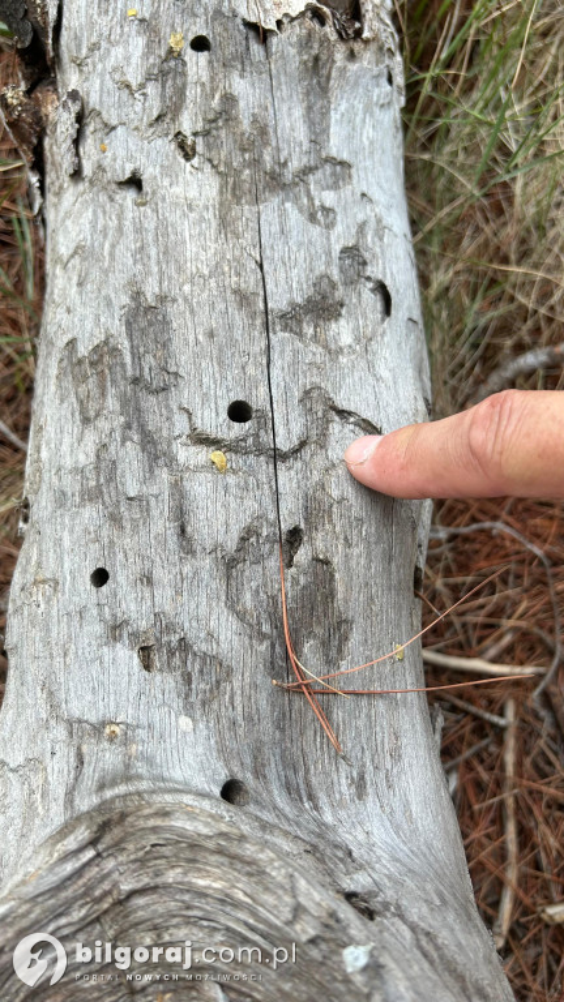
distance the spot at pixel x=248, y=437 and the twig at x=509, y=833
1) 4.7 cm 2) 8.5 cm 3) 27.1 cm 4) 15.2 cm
4)
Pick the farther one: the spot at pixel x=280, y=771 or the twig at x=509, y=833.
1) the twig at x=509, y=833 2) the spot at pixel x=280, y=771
1)
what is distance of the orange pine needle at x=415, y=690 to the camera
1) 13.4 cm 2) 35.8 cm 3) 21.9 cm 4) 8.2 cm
3)
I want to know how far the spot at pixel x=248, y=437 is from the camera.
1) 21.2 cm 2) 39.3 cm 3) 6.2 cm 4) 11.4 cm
1)
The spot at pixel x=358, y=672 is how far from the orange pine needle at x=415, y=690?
1.7 cm
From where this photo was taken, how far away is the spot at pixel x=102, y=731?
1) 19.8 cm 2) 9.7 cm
1)
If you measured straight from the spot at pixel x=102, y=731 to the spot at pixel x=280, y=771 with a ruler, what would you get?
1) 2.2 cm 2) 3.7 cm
2)
